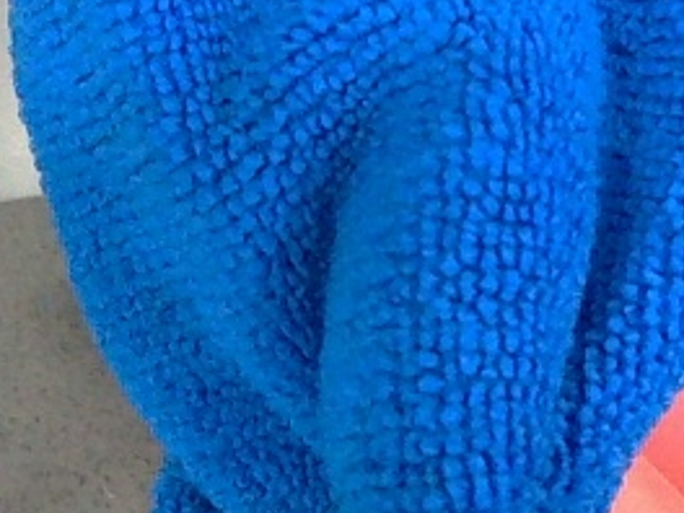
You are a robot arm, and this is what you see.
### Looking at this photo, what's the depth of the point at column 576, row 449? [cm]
8.4 centimetres

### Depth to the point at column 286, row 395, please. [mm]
91 millimetres

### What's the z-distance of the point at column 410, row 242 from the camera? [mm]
78 millimetres

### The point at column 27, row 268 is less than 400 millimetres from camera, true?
no

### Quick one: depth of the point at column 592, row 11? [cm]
9.8 centimetres

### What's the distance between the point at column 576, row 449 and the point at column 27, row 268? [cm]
47.6 centimetres

